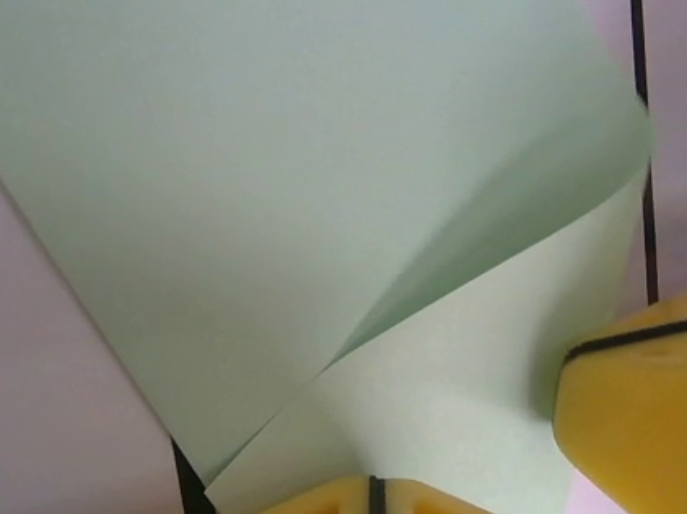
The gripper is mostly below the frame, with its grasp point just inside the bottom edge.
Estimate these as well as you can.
lateral/vertical alignment correction for the paper at (275, 114)
A. 0.5 in left / 2.1 in down
B. 0.5 in left / 2.1 in up
B
how far do the fingers have to go forward to get to the paper at (275, 114)
0.7 in
